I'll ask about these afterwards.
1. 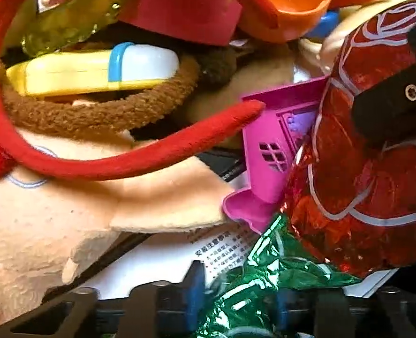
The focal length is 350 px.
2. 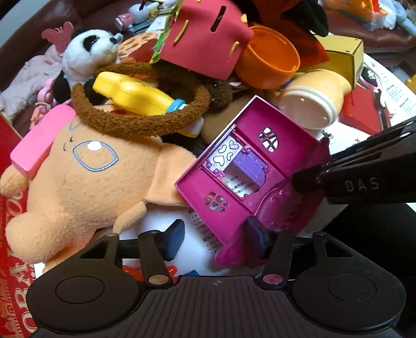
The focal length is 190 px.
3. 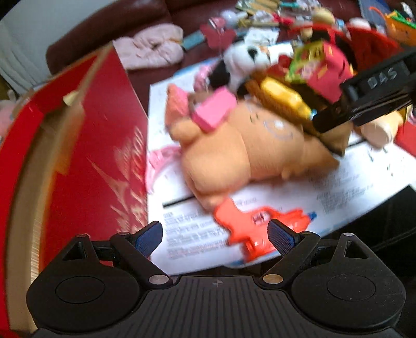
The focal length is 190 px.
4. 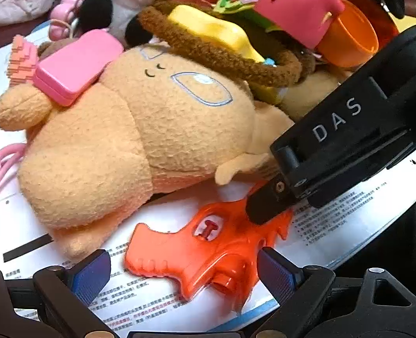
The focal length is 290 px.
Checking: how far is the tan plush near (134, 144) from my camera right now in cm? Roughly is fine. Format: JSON {"result_cm": 16}
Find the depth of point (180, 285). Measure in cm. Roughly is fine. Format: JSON {"result_cm": 17}
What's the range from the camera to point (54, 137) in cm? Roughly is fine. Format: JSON {"result_cm": 16}
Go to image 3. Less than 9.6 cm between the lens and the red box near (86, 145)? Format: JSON {"result": false}
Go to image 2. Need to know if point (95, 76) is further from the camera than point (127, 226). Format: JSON {"result": true}
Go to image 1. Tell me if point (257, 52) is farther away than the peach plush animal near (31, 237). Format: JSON {"result": true}
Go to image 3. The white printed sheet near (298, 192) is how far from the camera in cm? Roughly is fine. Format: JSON {"result_cm": 27}
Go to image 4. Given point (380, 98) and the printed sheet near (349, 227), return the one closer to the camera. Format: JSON {"result": "point (380, 98)"}
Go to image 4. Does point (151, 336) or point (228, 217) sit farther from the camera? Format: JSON {"result": "point (228, 217)"}
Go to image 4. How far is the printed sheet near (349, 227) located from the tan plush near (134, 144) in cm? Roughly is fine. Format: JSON {"result_cm": 18}
